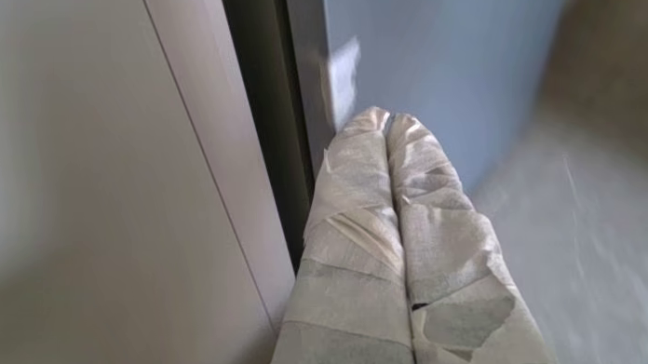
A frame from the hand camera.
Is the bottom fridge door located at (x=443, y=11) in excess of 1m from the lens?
No.
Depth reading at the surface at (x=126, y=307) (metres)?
0.640m or so.
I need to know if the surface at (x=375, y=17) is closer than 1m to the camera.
Yes.
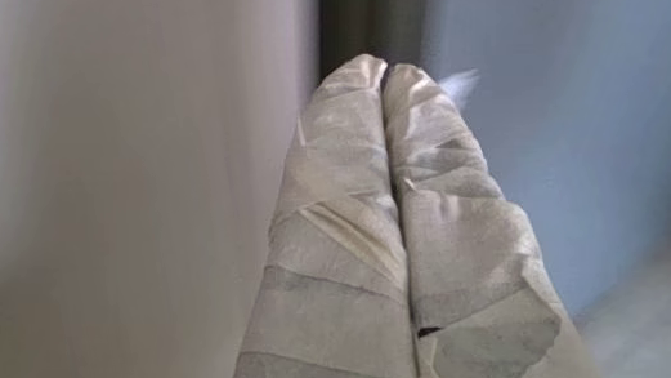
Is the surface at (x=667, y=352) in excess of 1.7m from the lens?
No.
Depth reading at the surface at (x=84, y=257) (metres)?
0.548m or so.
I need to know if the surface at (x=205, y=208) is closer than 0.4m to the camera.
No.
